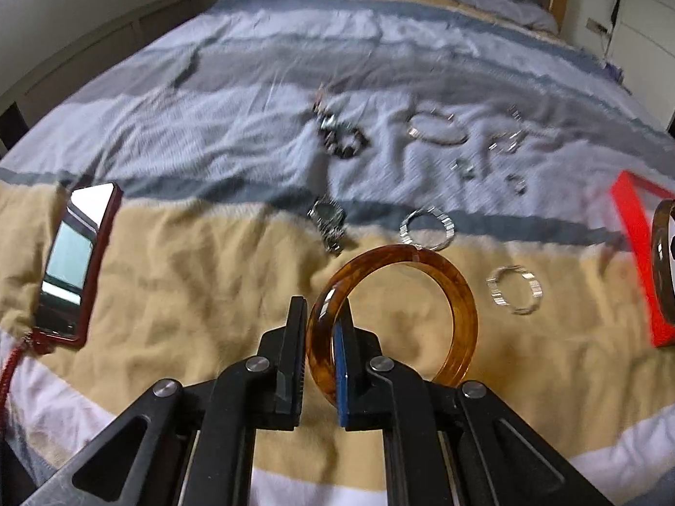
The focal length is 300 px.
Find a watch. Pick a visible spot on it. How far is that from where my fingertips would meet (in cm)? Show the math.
Where the fingertips would meet: pixel (318, 307), depth ≈ 13.1 cm
Watch: pixel (327, 212), depth ≈ 22.0 cm
Ahead = object depth - fingertip depth = 22.0 - 13.1 = 8.9 cm
Right of the fingertips ≈ 0.6 cm
Down from the fingertips ≈ -4.7 cm
Straight-line distance = √(ahead² + right² + down²) = √(8.9² + 0.6² + (-4.7)²) = 10.1 cm
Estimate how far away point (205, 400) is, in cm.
6.4
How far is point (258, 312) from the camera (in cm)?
17.5
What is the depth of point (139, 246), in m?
0.21
